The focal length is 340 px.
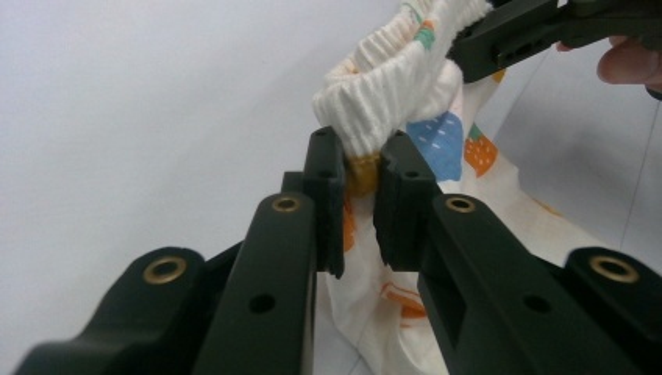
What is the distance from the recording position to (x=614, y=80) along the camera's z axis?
0.131 m

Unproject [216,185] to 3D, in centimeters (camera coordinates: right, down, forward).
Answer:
(-5.5, -0.1, 16.3)

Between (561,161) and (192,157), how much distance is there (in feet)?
0.726

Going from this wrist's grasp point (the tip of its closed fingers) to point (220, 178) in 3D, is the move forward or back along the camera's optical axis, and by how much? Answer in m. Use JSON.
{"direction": "forward", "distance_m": 0.057}

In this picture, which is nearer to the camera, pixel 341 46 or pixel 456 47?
pixel 456 47

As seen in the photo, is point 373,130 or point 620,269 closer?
point 620,269

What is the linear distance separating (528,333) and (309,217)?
0.143ft

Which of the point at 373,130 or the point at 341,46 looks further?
the point at 341,46

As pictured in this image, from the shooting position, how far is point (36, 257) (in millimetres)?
133

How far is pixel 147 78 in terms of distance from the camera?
7.21 inches

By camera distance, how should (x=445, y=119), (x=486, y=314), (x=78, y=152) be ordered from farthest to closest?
(x=78, y=152) > (x=445, y=119) > (x=486, y=314)

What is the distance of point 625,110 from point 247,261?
1.023ft

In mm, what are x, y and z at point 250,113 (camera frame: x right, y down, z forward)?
(-44, -41, 186)

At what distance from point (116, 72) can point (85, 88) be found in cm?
1.7

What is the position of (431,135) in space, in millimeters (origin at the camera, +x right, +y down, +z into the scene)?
(33, -17, 111)

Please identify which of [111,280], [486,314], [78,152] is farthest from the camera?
[78,152]

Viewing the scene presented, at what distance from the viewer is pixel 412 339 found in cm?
13.2

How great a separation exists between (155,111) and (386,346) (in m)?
0.157

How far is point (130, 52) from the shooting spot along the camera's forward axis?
18.9cm

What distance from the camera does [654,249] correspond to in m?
0.198

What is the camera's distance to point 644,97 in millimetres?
264

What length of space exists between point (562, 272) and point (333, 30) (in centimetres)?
21.2

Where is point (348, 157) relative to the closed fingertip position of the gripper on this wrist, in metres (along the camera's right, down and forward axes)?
(0.001, -0.004, -0.008)

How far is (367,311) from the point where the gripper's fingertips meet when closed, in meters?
0.055

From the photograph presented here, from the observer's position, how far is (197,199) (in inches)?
6.21

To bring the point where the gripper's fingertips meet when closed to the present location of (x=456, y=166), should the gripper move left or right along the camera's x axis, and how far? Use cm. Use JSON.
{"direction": "right", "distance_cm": 3.7}

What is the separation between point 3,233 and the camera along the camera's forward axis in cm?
13.5
